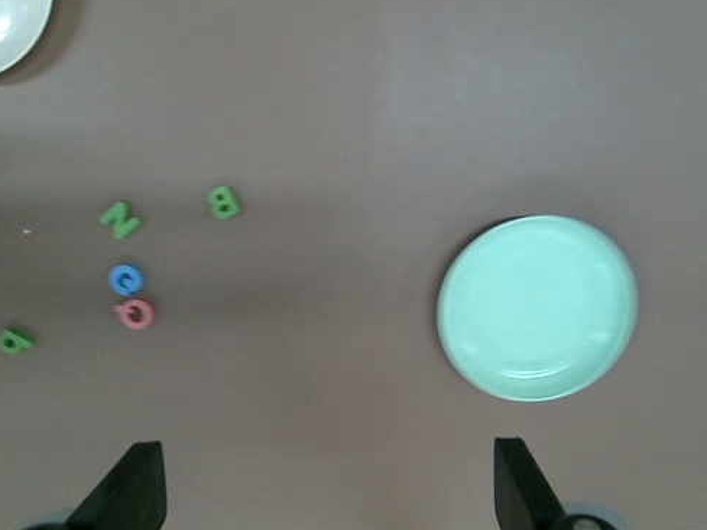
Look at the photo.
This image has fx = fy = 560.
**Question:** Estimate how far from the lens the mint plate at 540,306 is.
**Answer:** It's 58.9 centimeters away.

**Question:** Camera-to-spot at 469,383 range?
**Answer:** I'd say 61.2 centimeters.

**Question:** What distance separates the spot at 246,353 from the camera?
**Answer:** I'd say 61.1 centimeters.

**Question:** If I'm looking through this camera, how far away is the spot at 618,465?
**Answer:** About 62.6 centimeters.

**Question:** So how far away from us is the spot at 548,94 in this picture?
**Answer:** Depth: 54.5 centimeters.

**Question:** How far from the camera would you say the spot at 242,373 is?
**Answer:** The depth is 61.6 centimeters.

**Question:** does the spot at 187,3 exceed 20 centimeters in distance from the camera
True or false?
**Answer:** True.

